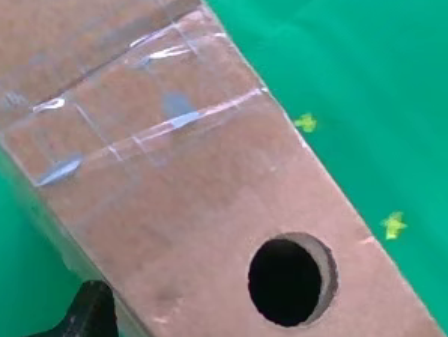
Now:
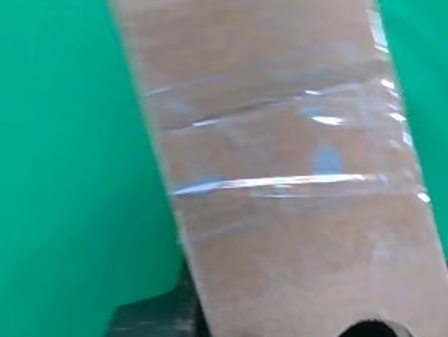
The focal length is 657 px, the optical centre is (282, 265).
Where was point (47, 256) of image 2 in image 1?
out of view
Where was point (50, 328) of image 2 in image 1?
out of view
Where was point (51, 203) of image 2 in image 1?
out of view
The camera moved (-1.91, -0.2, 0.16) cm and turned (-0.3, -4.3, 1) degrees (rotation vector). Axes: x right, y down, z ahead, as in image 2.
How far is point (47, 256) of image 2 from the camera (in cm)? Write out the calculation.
Same point in image 1: out of view, so can't triangulate
Depth ≈ 34.4 cm
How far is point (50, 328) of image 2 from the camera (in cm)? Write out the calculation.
Same point in image 1: out of view, so can't triangulate
Depth ≈ 34.5 cm
